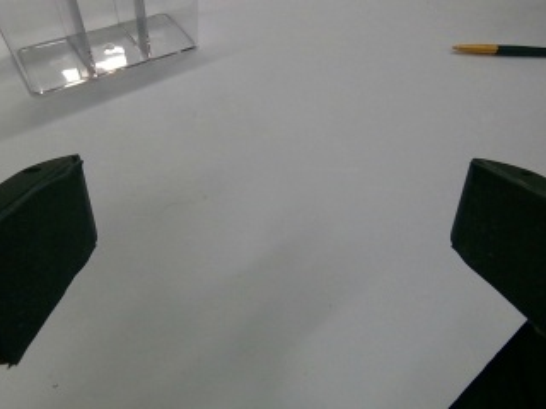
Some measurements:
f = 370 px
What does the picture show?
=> Two dark gripper fingers over a pale surface, with a clear divided container at the top left and a thin dark stick with a gold-coloured end at the top right.
Checking: how far is the holder located at (96,43) from my camera right now, in centimetres? Answer in a sentence.
=> The depth is 23.1 centimeters.
Depth estimate for the pencil located at (526,51), please. (in centimetres) Tell me briefly.
=> 33.5 centimeters or so.
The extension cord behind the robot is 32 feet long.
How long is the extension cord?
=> The extension cord is 32 feet long.
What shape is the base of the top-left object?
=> Rectangular
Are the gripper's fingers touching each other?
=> No, they are wide apart.
